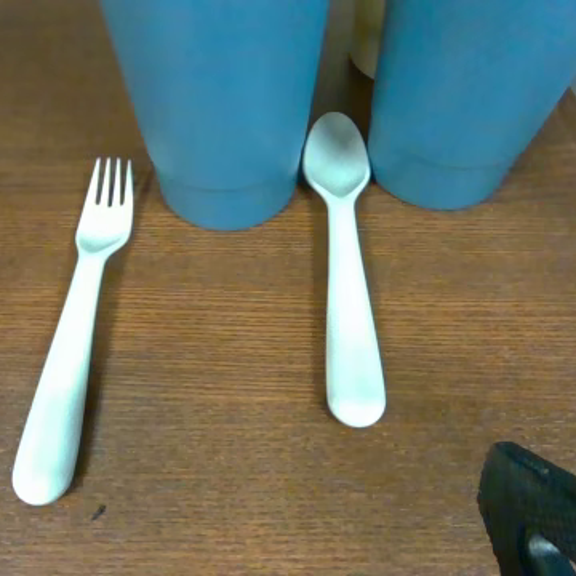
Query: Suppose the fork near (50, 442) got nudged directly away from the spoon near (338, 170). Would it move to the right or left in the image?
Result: Left
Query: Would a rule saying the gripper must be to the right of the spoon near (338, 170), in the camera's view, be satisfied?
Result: No
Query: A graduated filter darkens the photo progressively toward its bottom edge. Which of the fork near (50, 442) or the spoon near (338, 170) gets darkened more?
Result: The fork
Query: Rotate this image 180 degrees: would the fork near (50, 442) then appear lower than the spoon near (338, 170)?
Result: No
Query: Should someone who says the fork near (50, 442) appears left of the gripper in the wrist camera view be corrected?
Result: No
